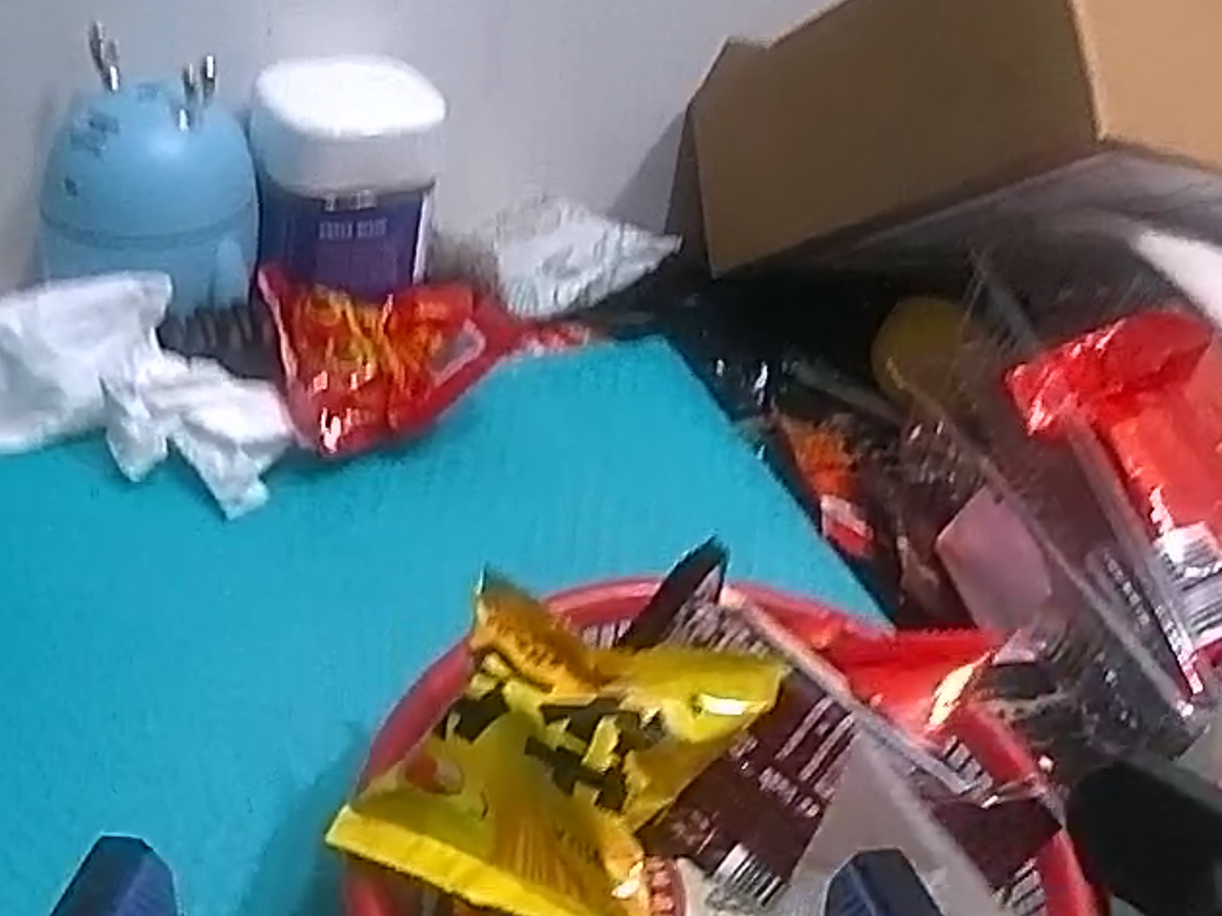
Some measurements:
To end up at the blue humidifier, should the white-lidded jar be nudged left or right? Left
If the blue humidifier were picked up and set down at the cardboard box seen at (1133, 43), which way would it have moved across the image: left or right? Right
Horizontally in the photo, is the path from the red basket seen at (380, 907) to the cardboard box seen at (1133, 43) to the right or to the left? Right
